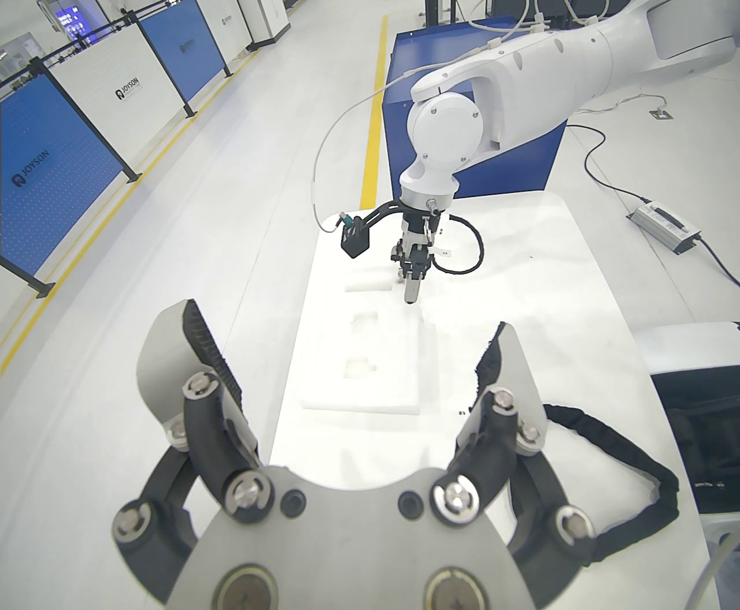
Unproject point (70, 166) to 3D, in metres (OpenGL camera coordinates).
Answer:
(-2.427, 1.234, -2.157)

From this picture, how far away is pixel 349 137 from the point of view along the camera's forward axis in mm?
2236

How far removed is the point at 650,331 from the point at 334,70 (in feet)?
13.083

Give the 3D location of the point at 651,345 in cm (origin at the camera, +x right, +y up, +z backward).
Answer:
(76.7, -9.1, -65.9)

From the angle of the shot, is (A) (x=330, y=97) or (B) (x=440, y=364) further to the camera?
(A) (x=330, y=97)

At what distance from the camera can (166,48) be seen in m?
3.045

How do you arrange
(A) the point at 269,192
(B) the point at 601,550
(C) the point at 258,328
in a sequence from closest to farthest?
1. (B) the point at 601,550
2. (C) the point at 258,328
3. (A) the point at 269,192

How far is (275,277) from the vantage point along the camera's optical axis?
5.032ft

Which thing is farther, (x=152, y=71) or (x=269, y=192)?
(x=152, y=71)

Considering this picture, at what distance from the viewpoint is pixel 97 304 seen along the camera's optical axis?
1.758m

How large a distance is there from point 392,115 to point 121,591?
1.708m

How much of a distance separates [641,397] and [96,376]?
2.089 meters

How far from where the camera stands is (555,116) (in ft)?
0.995

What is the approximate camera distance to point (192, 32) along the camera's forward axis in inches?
133.65

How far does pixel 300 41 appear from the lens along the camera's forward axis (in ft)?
14.435

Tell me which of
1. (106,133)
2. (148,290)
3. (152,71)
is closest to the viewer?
(148,290)

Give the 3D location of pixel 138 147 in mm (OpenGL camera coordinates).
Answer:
(-2313, 1754, -2810)

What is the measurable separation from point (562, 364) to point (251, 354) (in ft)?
3.902

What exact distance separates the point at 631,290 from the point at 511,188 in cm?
86.8

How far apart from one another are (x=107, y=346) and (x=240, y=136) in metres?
2.323

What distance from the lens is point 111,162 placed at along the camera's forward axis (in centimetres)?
252.5

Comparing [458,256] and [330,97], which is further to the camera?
[330,97]

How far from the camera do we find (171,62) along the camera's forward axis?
10.267 feet
